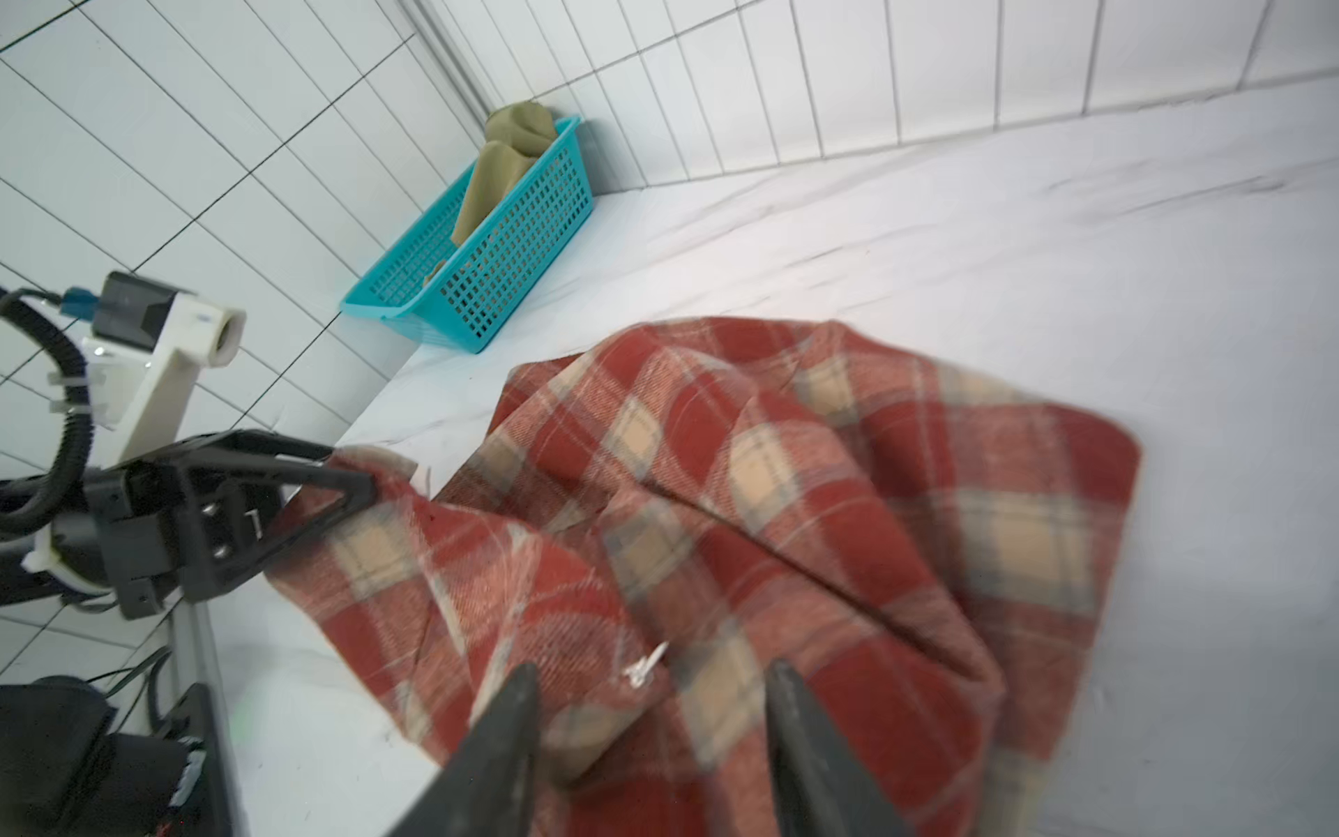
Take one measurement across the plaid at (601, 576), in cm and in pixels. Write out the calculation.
Real span ≈ 39.4 cm
Endpoints: (269, 576), (1110, 576)
Apparent span = 1110 - 269 = 841 px
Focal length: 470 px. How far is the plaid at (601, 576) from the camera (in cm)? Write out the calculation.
Depth = focal length · real span / apparent span = 470 · 39.4 / 841 = 22.0 cm
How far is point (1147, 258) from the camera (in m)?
0.268
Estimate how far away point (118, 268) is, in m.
0.512
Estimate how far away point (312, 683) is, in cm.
39.3
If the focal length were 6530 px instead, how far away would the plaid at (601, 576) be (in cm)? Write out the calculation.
Depth = focal length · real span / apparent span = 6530 · 39.4 / 841 = 305.9 cm
